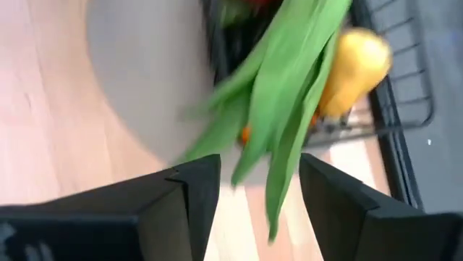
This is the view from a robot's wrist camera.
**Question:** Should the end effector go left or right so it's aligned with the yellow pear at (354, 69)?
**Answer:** My answer: right.

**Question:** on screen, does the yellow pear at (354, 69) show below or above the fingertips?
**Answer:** The yellow pear at (354, 69) appears above the fingertips in the picture.

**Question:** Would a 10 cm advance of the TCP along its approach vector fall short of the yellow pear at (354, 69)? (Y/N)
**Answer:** Y

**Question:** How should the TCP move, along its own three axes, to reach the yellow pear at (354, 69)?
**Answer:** Move the gripper 12.2 cm right, 3.0 cm up and 16.4 cm forward.

